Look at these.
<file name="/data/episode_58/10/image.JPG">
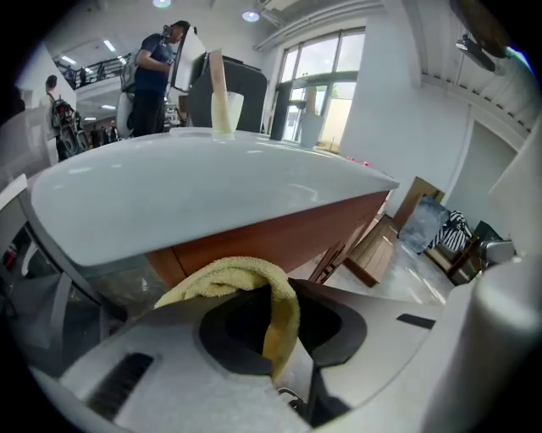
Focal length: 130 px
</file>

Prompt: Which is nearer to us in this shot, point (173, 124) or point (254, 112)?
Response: point (254, 112)

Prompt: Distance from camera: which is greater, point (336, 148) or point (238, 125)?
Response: point (336, 148)

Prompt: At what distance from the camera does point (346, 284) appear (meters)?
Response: 0.840 m

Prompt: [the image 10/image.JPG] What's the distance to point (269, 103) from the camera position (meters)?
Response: 3.976 m

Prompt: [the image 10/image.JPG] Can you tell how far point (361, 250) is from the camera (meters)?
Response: 1.039 m

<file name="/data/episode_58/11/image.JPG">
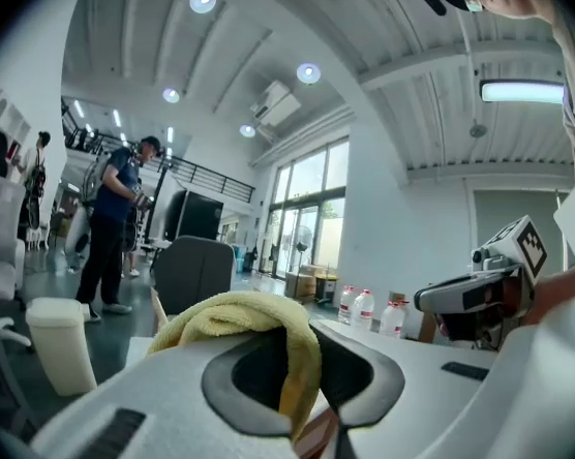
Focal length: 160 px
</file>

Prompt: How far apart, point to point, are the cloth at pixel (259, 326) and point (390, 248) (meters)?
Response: 2.956 m

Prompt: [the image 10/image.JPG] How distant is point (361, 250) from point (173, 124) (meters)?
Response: 4.348 m

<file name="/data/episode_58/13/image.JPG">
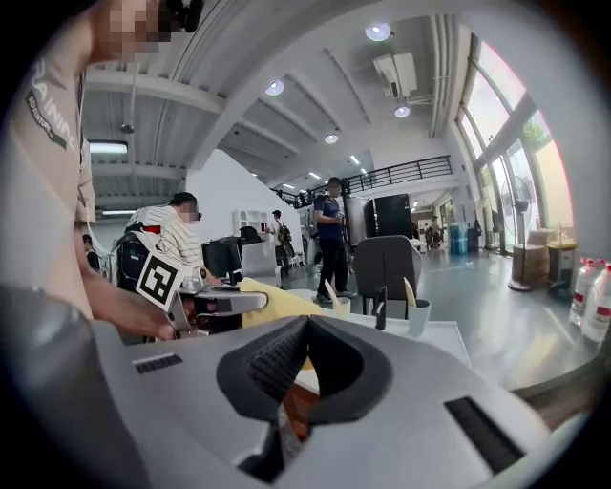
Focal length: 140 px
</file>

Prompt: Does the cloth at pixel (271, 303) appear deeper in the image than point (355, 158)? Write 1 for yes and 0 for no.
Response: 0

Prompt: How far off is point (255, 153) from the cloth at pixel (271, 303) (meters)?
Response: 7.884 m

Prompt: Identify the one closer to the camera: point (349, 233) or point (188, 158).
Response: point (349, 233)

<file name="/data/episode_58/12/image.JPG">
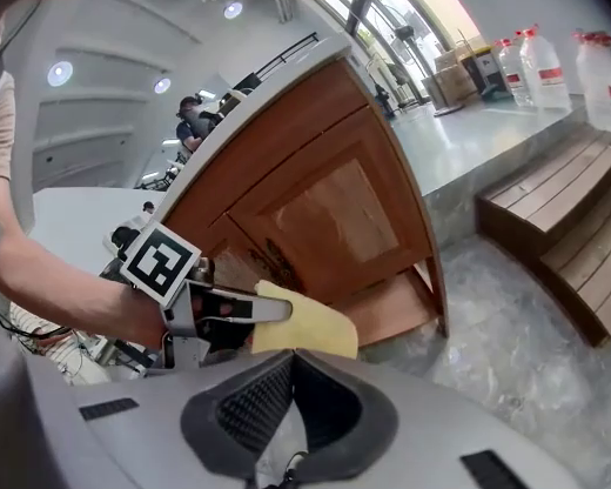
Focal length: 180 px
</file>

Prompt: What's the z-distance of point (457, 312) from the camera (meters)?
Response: 0.494 m

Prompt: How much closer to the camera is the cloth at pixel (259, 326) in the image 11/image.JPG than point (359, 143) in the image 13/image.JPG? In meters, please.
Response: 5.337 m

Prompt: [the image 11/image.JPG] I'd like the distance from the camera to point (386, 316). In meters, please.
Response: 1.567 m

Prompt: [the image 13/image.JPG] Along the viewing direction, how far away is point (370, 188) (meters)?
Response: 5.610 m

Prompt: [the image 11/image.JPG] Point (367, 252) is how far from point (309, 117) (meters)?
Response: 4.552 m

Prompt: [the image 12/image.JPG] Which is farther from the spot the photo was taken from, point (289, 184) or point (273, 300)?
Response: point (289, 184)

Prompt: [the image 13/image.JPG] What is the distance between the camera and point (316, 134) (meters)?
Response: 5.752 m

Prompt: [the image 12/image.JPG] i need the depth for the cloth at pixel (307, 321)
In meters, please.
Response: 0.215 m

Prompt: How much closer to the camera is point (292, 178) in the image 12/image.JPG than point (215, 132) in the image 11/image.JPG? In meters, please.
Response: 5.338 m

